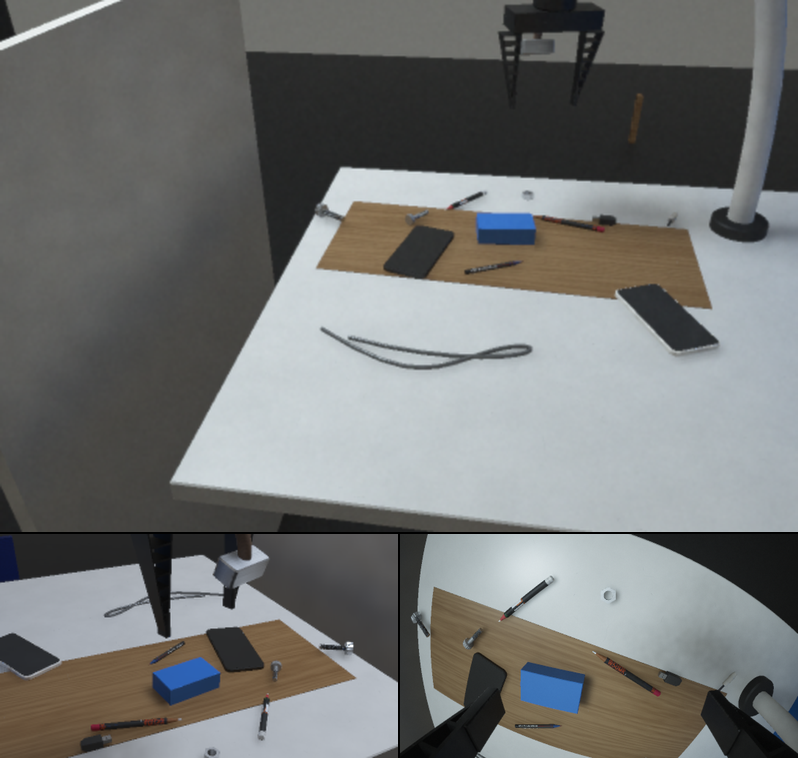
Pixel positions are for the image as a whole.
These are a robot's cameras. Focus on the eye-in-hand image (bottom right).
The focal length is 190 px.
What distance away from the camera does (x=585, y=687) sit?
0.956 ft

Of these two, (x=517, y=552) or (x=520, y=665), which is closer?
(x=517, y=552)

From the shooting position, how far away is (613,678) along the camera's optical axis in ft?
0.933

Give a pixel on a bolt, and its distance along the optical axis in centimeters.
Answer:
[470, 641], 26.0 centimeters

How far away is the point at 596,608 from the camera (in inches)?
9.96

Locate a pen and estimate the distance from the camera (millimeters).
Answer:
(628, 674), 272 millimeters

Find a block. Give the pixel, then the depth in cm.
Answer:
[551,687], 25.9 cm

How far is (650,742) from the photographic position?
32.9 cm

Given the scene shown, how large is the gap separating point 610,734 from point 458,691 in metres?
0.325

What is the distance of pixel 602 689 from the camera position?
11.48 inches

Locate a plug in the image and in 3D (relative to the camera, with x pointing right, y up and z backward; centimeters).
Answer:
[670, 678], at (10.7, -4.9, -26.7)

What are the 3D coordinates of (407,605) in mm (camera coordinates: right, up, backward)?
(-554, 118, -334)

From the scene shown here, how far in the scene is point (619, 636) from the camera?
0.264 meters

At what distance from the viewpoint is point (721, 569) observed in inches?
41.32

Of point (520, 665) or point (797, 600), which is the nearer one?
point (520, 665)

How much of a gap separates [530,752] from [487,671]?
210mm

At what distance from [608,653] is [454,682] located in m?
0.319

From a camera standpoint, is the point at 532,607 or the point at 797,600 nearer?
the point at 532,607

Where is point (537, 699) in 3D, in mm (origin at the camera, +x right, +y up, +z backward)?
(-93, -80, -267)

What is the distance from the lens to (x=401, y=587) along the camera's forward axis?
294mm

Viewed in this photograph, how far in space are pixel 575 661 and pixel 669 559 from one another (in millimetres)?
198

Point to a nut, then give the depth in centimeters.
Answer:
(608,600), 23.9 centimeters
